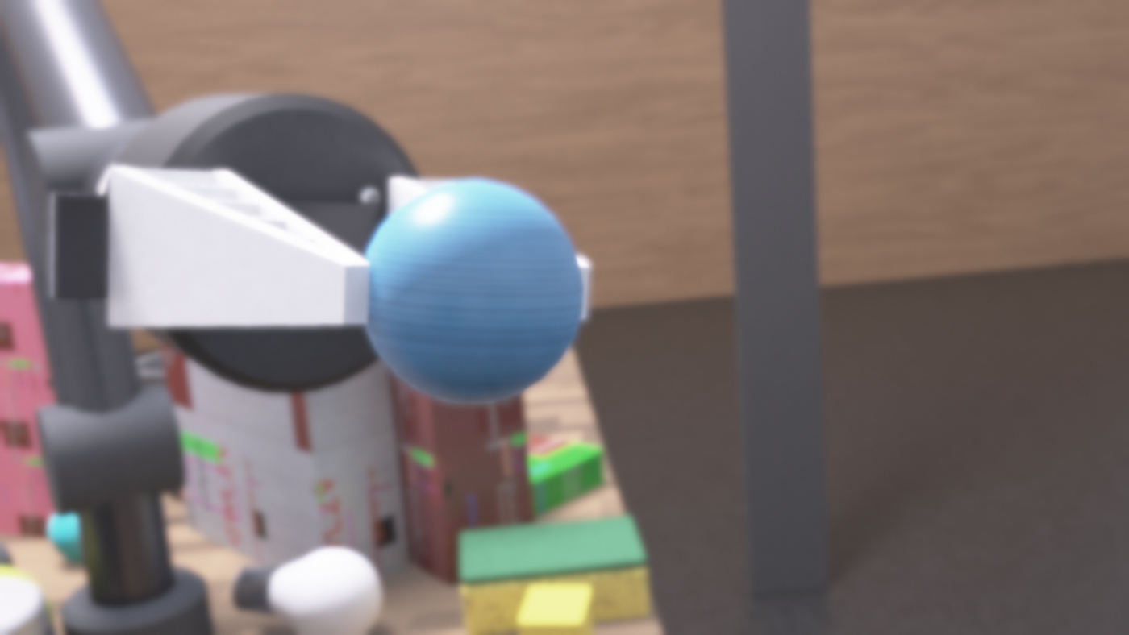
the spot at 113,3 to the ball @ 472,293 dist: 4.12 meters
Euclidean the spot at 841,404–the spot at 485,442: 2.49 meters
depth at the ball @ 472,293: 0.22 meters
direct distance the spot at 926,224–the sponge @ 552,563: 3.90 meters
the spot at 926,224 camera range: 4.38 meters
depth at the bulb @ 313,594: 0.67 meters
